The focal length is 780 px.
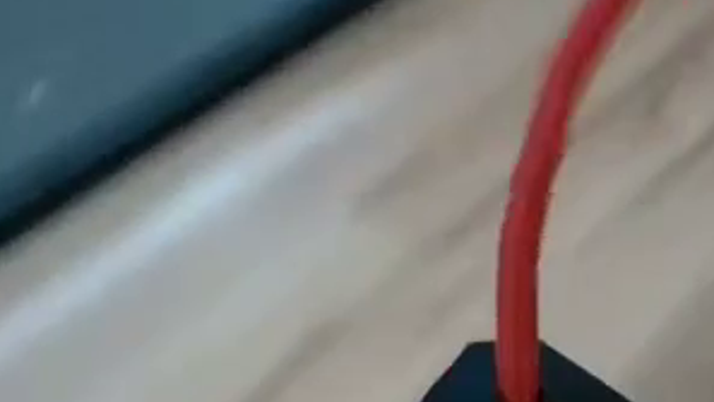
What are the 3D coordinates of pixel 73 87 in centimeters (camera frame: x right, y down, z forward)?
(-65.4, -26.0, 188.3)

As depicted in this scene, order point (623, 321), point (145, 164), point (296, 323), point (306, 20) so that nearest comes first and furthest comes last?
point (623, 321)
point (296, 323)
point (145, 164)
point (306, 20)

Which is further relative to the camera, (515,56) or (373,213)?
(515,56)

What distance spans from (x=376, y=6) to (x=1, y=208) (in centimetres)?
21.7

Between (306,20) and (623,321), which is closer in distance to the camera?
(623,321)

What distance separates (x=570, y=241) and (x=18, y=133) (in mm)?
1720

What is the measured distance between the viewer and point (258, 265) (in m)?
0.326

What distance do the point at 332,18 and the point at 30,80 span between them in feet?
5.591

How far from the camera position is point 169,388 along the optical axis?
293 millimetres

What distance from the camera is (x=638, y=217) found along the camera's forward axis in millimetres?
306

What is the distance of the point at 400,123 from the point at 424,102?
1.8cm

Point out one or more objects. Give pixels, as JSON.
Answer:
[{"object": "red wire", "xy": [546, 169]}]

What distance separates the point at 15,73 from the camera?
196.6 cm

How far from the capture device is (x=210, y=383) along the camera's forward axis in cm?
29.1

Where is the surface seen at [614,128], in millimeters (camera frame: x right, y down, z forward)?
(116, -32, 343)

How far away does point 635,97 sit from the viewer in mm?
355

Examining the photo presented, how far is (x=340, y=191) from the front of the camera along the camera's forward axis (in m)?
0.347

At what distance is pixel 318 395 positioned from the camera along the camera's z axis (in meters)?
0.279
